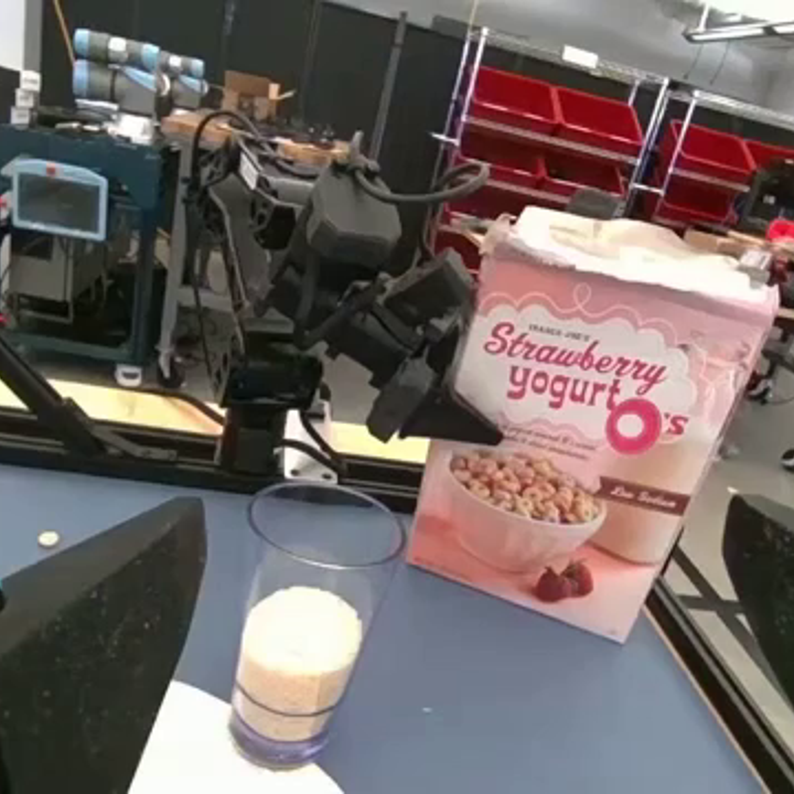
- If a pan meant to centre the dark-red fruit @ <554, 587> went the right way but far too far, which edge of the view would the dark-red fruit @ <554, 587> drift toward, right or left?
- left
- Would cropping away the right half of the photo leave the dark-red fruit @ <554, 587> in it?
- no
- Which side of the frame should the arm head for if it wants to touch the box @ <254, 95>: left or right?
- left
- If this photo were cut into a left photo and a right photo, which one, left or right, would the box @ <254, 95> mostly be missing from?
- right
